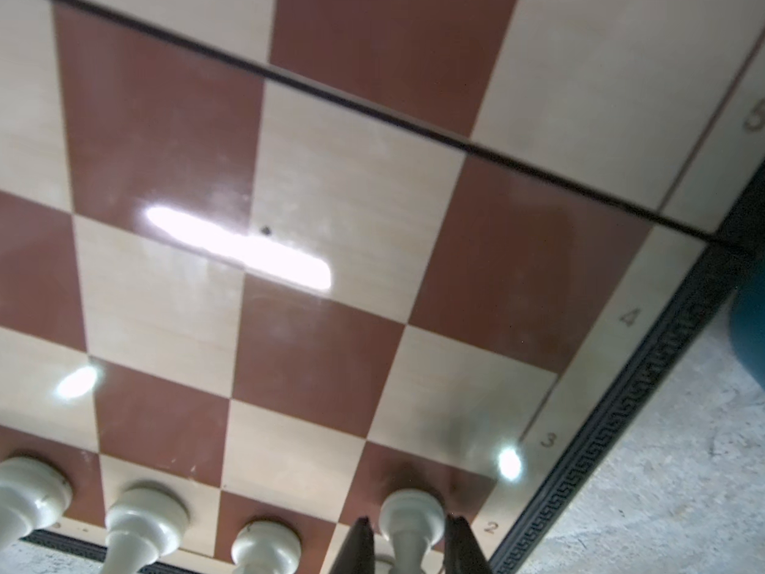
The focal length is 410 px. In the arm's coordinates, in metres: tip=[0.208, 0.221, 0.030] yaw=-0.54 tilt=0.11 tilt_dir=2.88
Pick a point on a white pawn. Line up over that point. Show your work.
White pawn: pixel (405, 571)
Spot straight below the gripper: (402, 540)
Error right in the picture ~ 0.001 m
Error up in the picture ~ 0.000 m
Picture right, in the arm's axes = (cos(yaw), sin(yaw)) = (cos(-0.54), sin(-0.54)) = (0.858, -0.514)
Picture up, in the arm's axes = (-sin(yaw), cos(yaw)) = (0.514, 0.858)
Move = error right * picture right + error up * picture up = 0.001 * (0.858, -0.514) + 0.000 * (0.514, 0.858) = (0.001, -0.001) m
New position = tip + move = (0.208, 0.221) + (0.001, -0.001) = (0.209, 0.220) m
Length of the move = sqrt(0.001**2 + (-0.001)**2) = 0.001 m
Lined up before the move (within 0.02 m)? 0.001 < 0.02, so yes
